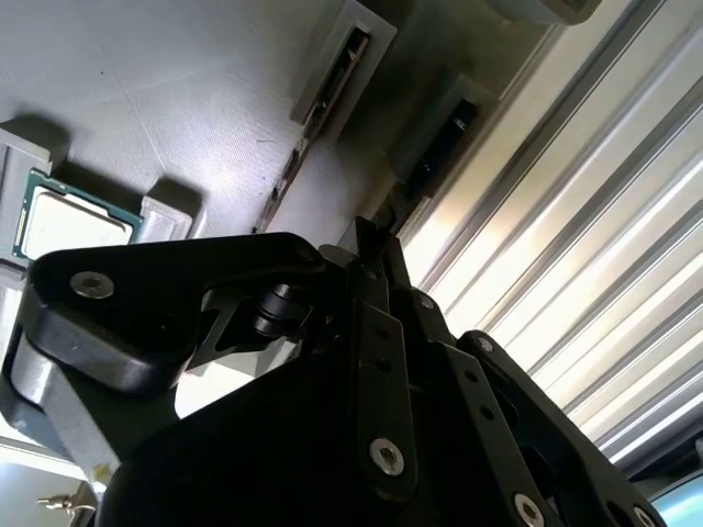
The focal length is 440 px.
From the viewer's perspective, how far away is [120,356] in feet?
0.215

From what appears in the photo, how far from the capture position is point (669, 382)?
231 millimetres

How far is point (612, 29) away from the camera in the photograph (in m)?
0.141

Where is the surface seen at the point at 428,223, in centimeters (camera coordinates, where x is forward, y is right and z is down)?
(17.5, 3.2, -1.6)

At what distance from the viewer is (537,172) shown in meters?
0.166

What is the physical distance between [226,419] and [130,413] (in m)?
0.015

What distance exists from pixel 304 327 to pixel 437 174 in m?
0.061

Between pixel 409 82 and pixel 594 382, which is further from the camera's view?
pixel 594 382

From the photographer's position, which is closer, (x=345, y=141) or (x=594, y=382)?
(x=345, y=141)

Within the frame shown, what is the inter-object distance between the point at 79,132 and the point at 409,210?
113mm

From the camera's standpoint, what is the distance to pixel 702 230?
0.182 metres

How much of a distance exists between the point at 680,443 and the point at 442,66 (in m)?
0.265

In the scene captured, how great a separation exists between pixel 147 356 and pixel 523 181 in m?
0.148

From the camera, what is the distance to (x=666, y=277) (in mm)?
194

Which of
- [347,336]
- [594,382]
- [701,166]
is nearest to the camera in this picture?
[347,336]

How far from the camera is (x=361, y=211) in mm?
165

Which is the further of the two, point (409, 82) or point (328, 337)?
point (409, 82)

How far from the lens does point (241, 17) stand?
130mm

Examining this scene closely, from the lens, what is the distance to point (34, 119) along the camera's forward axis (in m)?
0.142

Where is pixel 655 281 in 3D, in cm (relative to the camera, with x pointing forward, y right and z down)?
(19.6, 13.9, 0.9)

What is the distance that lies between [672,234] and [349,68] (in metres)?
0.158

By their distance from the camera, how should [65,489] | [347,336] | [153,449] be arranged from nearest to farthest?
[153,449], [347,336], [65,489]

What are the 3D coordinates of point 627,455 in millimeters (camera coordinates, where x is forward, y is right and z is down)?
(264, 170, 118)
